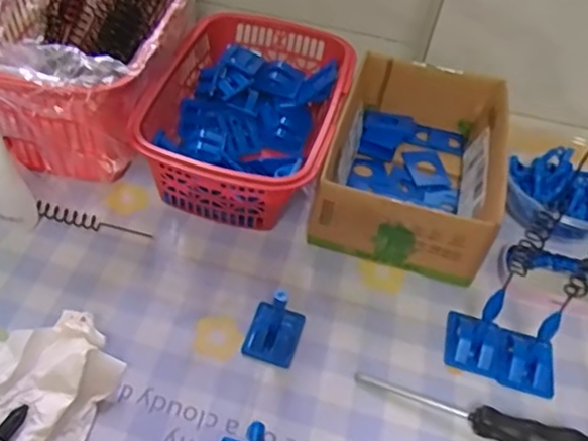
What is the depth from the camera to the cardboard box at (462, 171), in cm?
52.2
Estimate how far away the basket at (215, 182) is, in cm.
54.8
